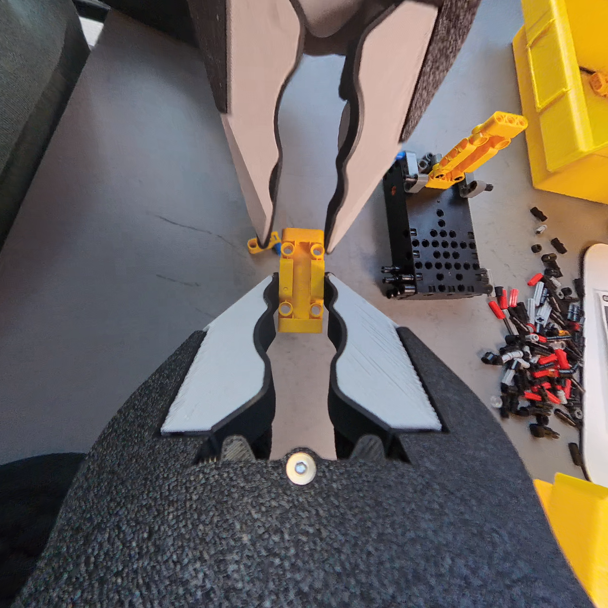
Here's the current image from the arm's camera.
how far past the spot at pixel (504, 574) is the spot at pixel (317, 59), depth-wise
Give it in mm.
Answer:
approx. 183 mm
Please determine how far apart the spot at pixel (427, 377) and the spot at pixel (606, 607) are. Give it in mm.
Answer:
approx. 181 mm
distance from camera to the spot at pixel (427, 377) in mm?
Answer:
approx. 76 mm
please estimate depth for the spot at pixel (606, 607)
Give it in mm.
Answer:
approx. 129 mm
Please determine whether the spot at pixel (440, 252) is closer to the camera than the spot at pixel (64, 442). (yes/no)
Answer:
no
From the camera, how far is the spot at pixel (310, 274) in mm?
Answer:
approx. 144 mm
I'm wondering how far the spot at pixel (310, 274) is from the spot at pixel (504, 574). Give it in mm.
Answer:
approx. 122 mm
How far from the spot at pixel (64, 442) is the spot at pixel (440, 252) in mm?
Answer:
approx. 252 mm
